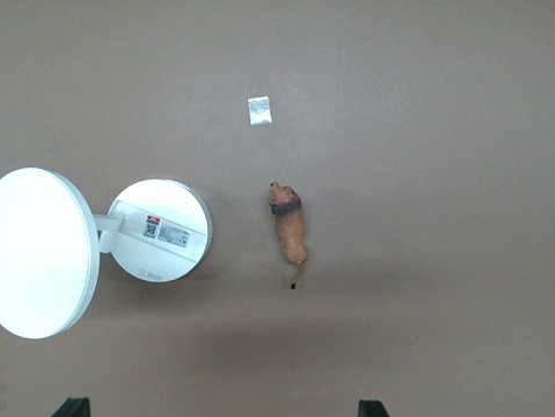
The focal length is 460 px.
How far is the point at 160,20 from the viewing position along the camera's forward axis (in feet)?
1.72

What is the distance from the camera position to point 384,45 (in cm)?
52.7

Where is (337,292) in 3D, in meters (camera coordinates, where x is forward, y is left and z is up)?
(0.543, -0.072, -0.101)

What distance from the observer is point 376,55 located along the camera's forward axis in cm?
52.8

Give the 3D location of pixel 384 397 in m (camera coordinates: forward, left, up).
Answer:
(0.550, -0.132, -0.233)

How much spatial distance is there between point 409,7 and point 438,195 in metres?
0.21

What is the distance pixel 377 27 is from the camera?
1.726 feet

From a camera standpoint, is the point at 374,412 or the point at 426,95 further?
the point at 426,95

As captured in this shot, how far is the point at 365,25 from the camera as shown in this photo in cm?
52.6

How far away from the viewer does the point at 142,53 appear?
0.53 m

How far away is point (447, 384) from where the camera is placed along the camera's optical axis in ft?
1.80

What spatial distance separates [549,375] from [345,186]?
1.106 ft

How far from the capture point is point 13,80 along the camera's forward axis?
1.733 ft

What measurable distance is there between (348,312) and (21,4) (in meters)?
0.53

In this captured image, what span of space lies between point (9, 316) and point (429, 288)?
17.29 inches

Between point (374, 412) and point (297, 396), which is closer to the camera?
point (374, 412)

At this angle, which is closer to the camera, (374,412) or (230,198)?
(374,412)

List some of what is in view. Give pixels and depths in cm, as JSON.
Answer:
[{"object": "stand", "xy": [158, 230], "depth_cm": 51.3}, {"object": "paper scrap", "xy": [259, 110], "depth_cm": 53.1}]
